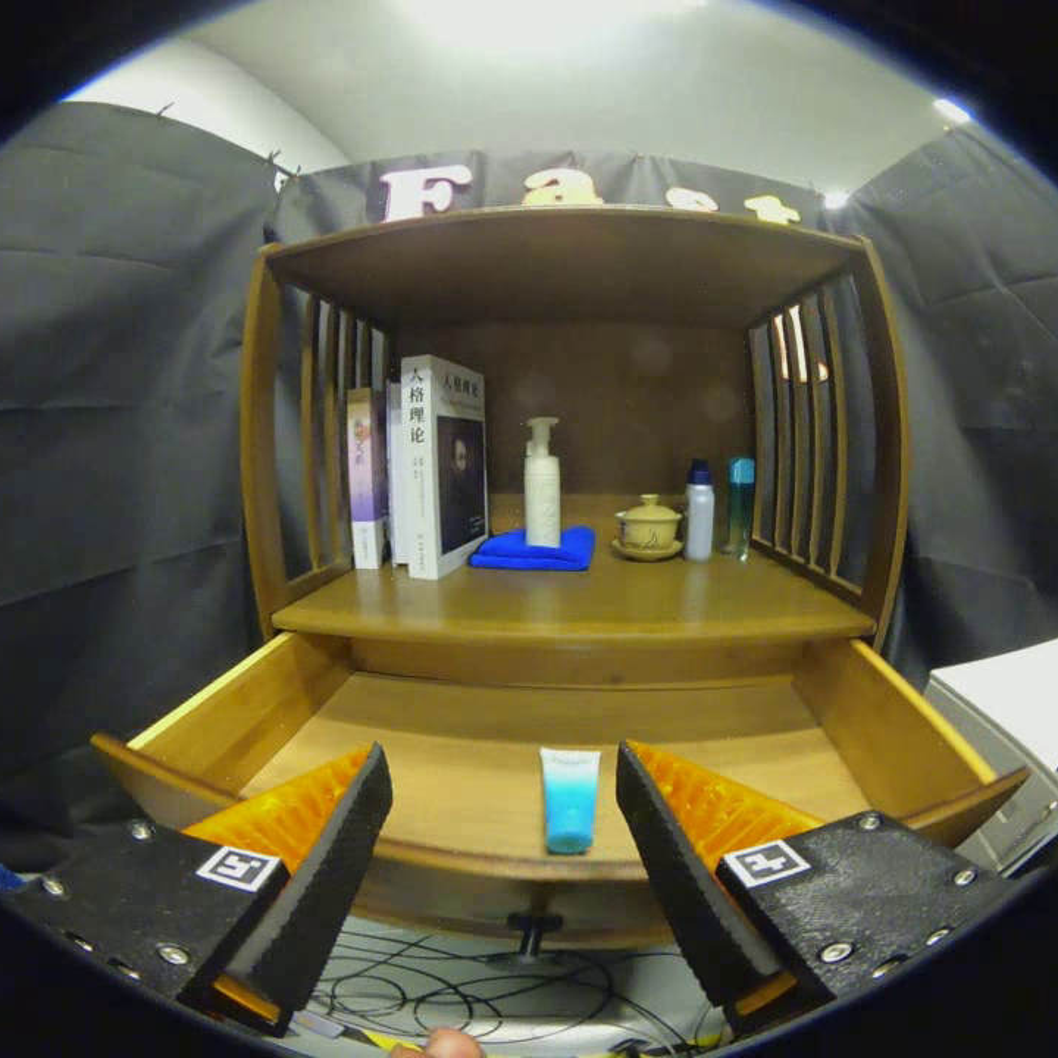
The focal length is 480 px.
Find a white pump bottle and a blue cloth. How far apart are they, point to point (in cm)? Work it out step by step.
White pump bottle: at (540, 465), depth ≈ 57.8 cm
Blue cloth: at (501, 553), depth ≈ 55.9 cm
Difference across the image ≈ 13.2 cm
Depth difference = 57.8 - 55.9 = 1.9 cm
Total distance = √(difference across the image² + depth difference²) = √(13.2² + 1.9²) = 13.3 cm
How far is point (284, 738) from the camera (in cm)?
36.4
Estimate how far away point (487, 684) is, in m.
0.48
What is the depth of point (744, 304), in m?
0.46
